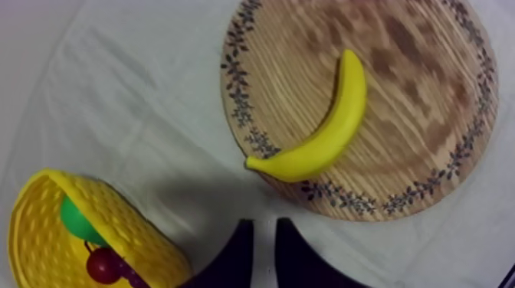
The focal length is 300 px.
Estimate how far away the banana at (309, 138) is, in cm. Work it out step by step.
Real size ~ 14.4 cm
Edges: (275, 177), (365, 78)
Apparent size = sqrt((365 - 275)**2 + (177 - 78)**2) = 134 px
Distance = focal length * real size / apparent size = 300 * 14.4 / 134 = 32.2 cm
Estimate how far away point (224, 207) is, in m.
0.341
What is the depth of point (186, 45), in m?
0.346
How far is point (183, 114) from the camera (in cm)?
34.9
